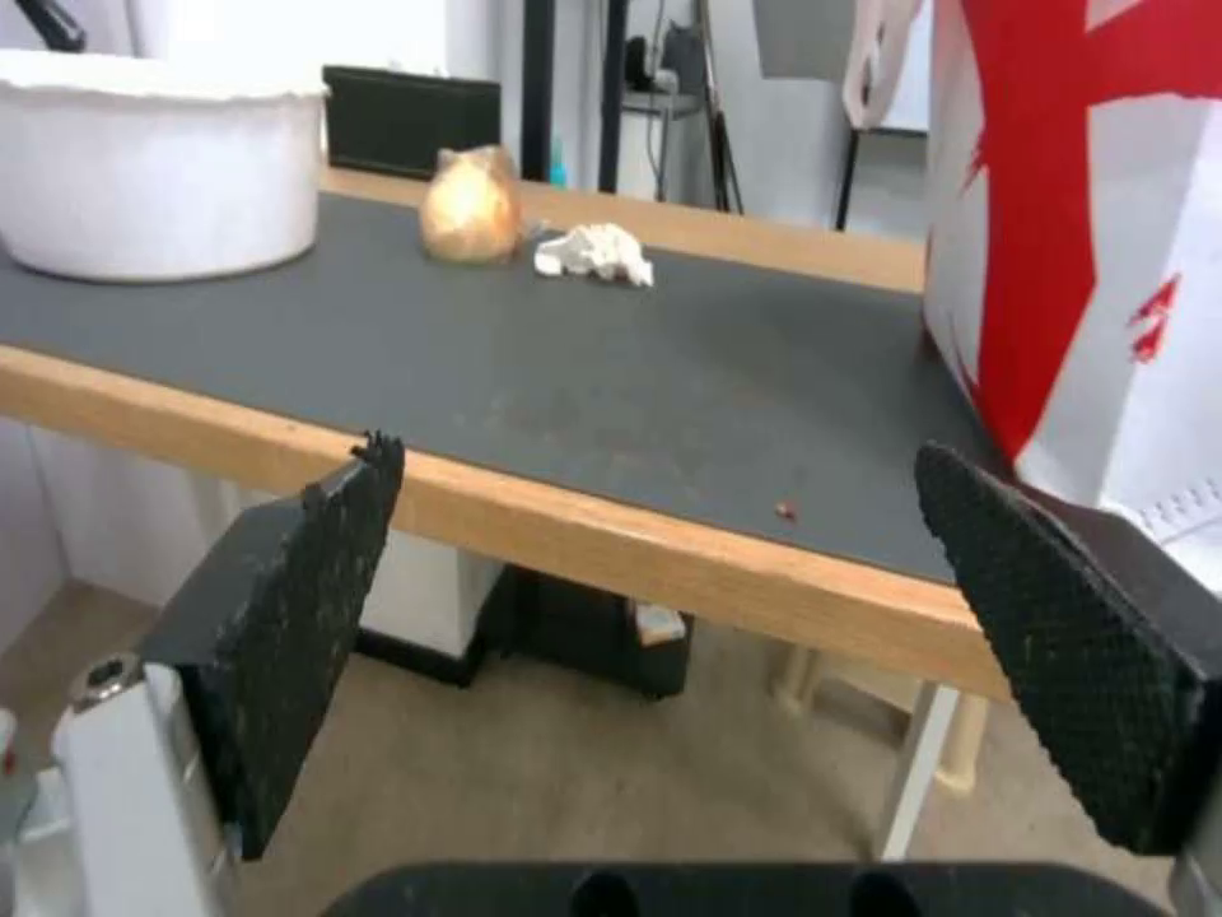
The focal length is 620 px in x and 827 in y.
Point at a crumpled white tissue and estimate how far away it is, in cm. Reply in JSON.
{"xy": [595, 255], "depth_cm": 50.0}
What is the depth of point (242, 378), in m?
0.326
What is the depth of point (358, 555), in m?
0.111
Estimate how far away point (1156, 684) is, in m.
0.071
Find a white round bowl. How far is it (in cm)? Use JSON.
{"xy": [159, 178], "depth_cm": 37.9}
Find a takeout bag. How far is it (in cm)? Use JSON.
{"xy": [1082, 228], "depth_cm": 23.1}
